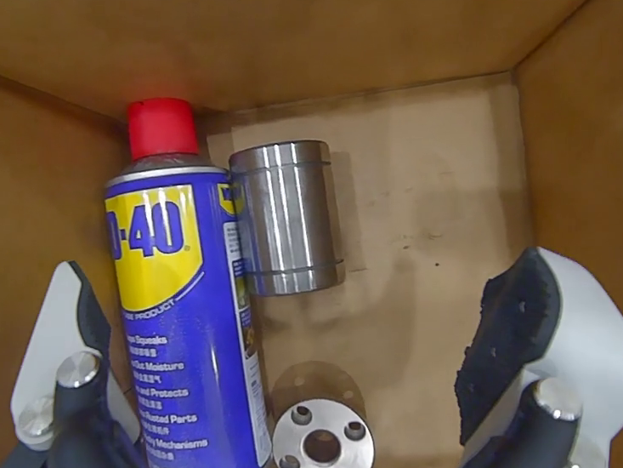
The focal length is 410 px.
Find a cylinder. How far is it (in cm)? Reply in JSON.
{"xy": [288, 219], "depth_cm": 18.3}
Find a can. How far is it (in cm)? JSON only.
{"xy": [182, 321], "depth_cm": 18.2}
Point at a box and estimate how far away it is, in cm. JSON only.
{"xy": [359, 24], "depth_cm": 14.1}
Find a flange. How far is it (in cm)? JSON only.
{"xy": [322, 449], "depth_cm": 23.0}
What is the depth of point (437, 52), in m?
0.17
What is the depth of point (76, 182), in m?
0.18
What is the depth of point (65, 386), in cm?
8.0
